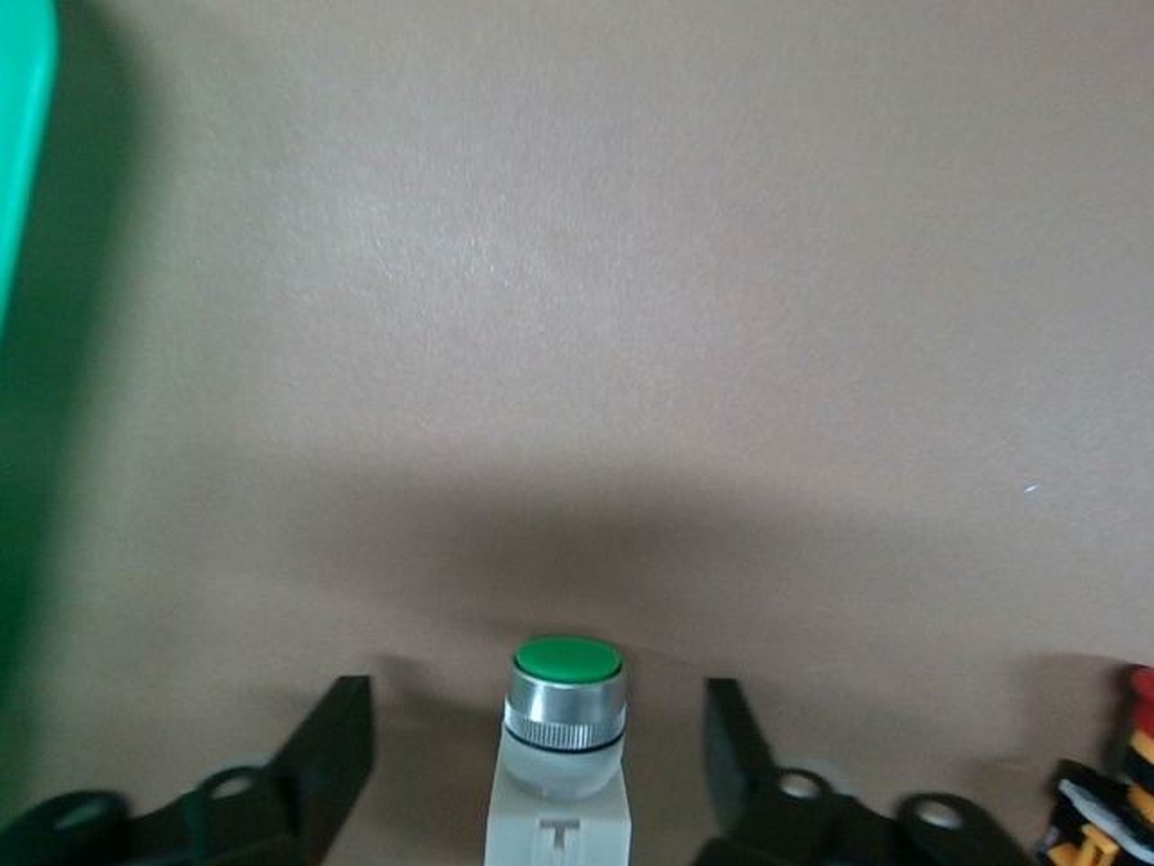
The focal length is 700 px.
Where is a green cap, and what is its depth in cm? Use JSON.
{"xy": [554, 659], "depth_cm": 15.7}
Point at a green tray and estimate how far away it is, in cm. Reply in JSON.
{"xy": [33, 71], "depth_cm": 13.0}
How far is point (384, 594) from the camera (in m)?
0.17
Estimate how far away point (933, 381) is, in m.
0.17
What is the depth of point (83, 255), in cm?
15.7
